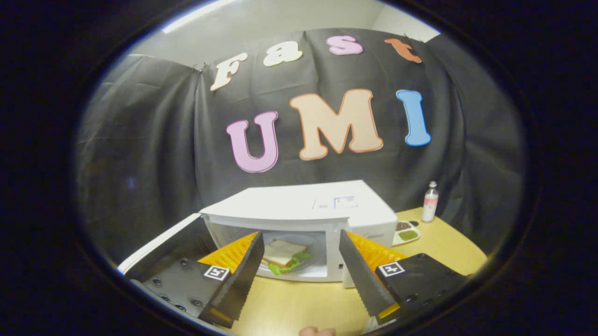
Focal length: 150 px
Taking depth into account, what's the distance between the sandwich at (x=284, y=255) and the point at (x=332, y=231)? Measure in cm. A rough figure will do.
19 cm
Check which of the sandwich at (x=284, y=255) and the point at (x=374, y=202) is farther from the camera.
The sandwich at (x=284, y=255)
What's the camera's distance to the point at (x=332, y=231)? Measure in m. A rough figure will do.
0.24 m
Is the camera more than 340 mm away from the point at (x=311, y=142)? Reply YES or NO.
YES
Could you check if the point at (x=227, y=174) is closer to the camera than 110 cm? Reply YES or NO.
YES
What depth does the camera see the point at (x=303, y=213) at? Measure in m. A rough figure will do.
0.27 m
